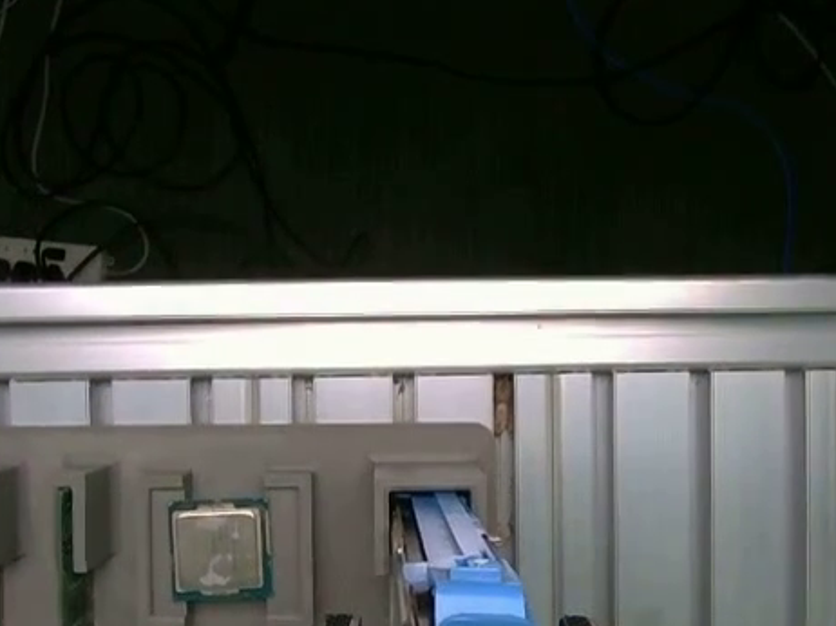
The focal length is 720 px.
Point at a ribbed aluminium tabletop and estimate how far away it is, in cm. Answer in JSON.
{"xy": [748, 521], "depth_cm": 29.1}
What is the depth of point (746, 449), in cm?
29.0
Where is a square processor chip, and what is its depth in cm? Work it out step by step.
Position in the image: (219, 552)
Opposite edges: (170, 552), (268, 547)
Size in the image = √((268 - 170)² + (552 - 547)²) = 98 px
True size ≈ 3.6 cm
Depth = focal length · true size / size in the image = 720 · 3.6 / 98 = 26.4 cm
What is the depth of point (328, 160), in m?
1.110
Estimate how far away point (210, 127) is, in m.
1.105
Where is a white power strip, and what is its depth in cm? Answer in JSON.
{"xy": [24, 256], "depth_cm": 108.6}
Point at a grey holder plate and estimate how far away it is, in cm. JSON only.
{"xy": [116, 449], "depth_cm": 27.2}
